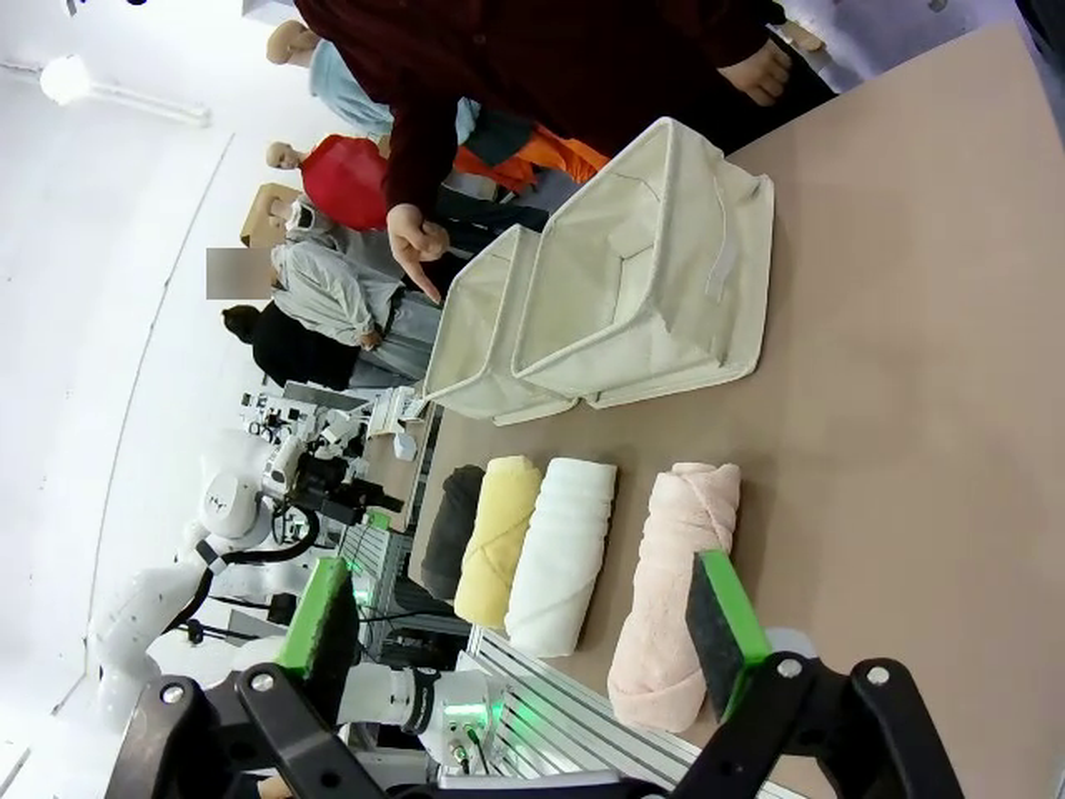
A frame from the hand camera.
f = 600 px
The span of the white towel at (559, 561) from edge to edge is 0.08 metres.
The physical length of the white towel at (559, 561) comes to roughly 0.21 metres.
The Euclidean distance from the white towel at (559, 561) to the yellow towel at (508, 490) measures 0.18 metres.
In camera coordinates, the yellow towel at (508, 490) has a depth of 0.77 metres.
